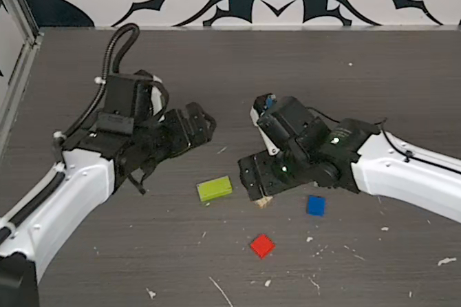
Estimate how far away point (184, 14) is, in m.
1.25
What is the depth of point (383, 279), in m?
0.87
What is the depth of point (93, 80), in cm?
69.6
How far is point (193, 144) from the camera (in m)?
0.79
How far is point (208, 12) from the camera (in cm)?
124.7
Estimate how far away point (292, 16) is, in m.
1.25
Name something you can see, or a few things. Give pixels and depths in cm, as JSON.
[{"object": "dark blue cube block", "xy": [318, 206], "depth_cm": 94.9}, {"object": "small red cube block", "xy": [262, 246], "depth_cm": 89.6}]
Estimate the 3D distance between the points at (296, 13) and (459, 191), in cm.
78.7
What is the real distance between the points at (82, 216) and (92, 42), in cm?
77.0
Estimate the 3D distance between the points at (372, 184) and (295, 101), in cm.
15.0
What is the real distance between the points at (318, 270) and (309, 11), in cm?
61.5
